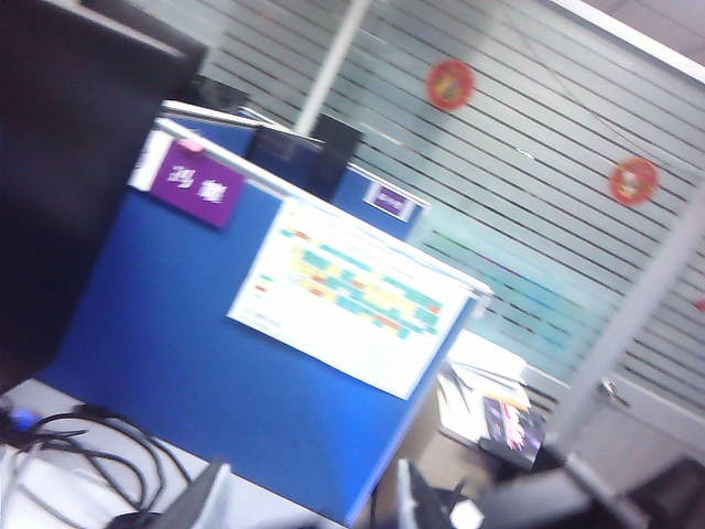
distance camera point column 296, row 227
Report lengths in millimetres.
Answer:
721 millimetres
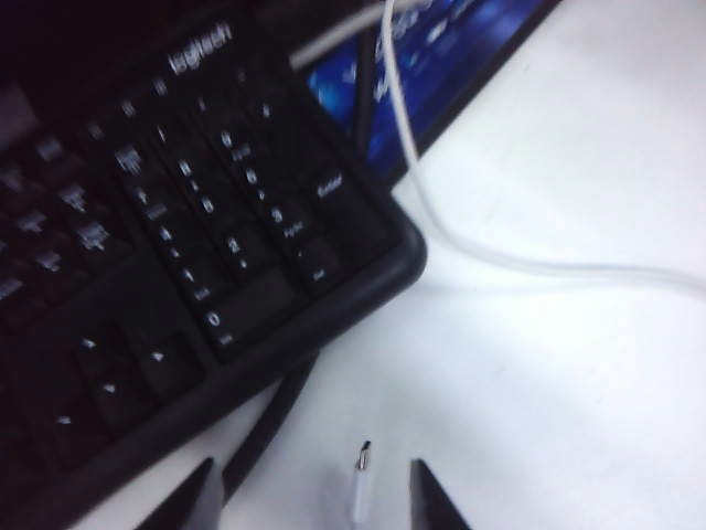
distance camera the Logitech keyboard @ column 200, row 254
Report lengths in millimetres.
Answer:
186 millimetres
